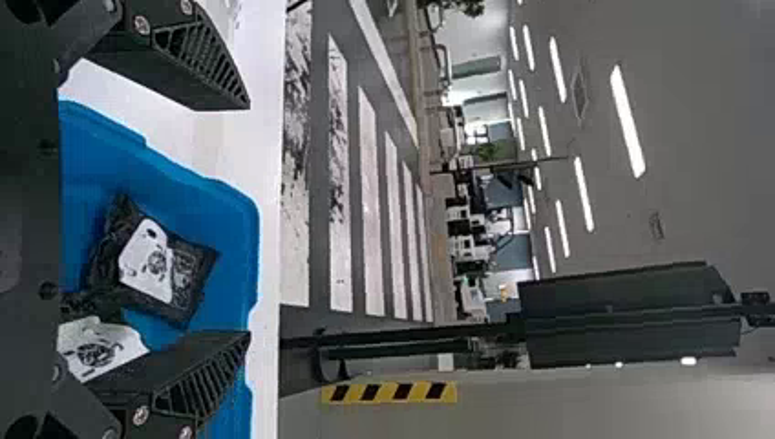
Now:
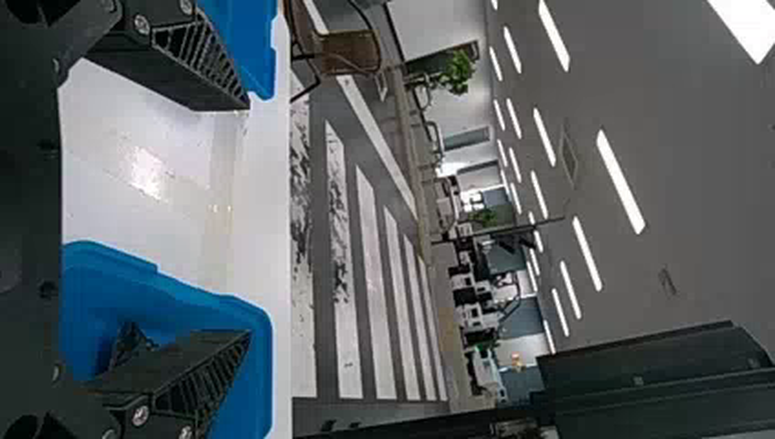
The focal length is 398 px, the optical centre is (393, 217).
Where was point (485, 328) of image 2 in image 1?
[475, 259]
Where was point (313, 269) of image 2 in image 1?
[310, 187]
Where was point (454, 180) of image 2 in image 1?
[459, 110]
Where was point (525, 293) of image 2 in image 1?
[518, 229]
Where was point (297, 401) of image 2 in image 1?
[287, 308]
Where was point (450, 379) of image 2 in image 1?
[437, 303]
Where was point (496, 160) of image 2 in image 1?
[505, 92]
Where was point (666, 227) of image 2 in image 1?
[666, 174]
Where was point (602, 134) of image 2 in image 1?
[617, 70]
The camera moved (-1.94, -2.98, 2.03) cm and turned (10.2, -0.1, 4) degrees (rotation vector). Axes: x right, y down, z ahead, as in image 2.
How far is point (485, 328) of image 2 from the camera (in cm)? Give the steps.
In image 1: (475, 259)
Lens distortion: small
With the camera's turn undone = (475, 259) rotated by (-10.2, 0.1, -4) degrees = (484, 327)
Parallax in x = 484 - 485 = -1 px, too small to triangulate
Depth ≈ 969.5 cm
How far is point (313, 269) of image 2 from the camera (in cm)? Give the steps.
In image 1: (310, 187)
Lens distortion: small
With the camera's turn undone = (310, 187) rotated by (-10.2, 0.1, -4) degrees = (311, 264)
Parallax in y = 264 - 269 = -5 px, too small to triangulate
Depth ≈ 254.3 cm
